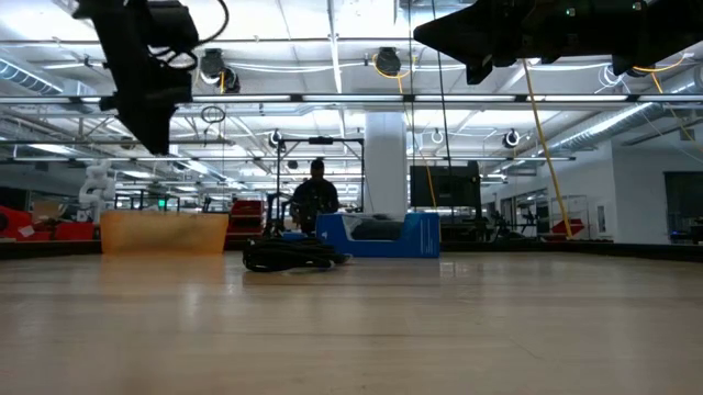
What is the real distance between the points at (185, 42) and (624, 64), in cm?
58.4
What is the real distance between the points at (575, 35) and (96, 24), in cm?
58.4
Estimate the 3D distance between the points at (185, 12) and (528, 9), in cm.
50.5
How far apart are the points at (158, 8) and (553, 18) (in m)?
0.529
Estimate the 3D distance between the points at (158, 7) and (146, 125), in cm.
18.5
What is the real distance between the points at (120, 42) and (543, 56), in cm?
53.5
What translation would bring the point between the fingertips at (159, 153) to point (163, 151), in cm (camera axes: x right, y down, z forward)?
1.3, 0.0, -1.5
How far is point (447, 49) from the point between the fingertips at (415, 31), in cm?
3.8
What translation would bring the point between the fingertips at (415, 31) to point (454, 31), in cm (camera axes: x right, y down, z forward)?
3.4, 0.7, -1.6
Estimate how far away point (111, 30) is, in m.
0.488
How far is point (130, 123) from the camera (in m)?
0.556
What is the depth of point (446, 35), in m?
0.348
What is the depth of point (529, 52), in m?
0.350
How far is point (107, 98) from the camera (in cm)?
55.7
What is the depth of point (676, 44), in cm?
34.1
